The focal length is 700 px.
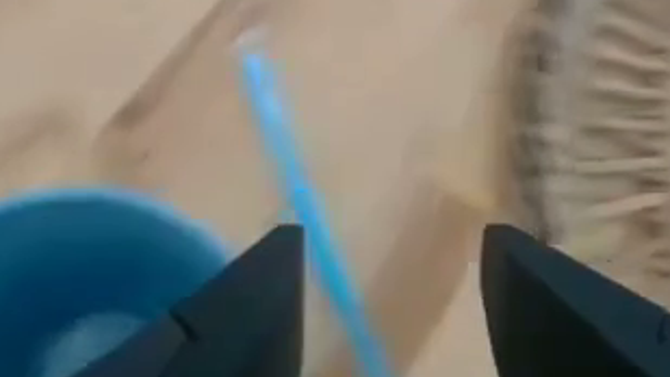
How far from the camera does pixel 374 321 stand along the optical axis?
0.243m

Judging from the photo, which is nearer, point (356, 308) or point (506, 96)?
point (356, 308)

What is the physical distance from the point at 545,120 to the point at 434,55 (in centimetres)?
5.0

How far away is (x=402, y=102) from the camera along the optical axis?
0.266 metres

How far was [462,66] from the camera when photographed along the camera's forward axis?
0.276 meters

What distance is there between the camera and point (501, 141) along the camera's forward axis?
271 millimetres

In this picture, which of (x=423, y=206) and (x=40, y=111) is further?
(x=423, y=206)

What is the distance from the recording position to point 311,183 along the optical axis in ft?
0.820

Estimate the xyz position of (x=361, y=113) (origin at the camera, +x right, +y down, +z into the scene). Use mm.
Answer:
(10, -28, 261)

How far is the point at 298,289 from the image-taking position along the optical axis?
93 millimetres

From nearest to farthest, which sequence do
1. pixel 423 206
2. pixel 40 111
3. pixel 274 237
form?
pixel 274 237, pixel 40 111, pixel 423 206

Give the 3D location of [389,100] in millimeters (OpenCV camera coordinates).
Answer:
(20, -33, 265)

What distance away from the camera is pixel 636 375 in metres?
0.064

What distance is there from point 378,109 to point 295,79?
0.108 feet

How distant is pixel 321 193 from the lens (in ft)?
0.820

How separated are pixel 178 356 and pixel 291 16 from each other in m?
0.214

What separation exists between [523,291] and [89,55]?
197mm
